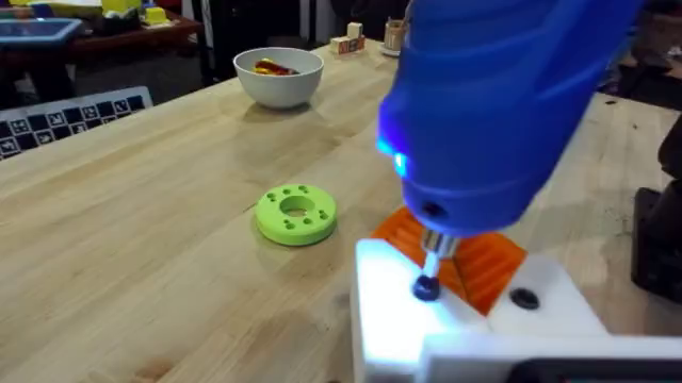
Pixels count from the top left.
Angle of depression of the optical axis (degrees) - 36°
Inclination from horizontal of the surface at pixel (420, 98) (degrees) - 76°
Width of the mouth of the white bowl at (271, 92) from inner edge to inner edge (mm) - 142 millimetres
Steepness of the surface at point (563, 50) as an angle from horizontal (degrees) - 86°
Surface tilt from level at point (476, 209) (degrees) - 79°
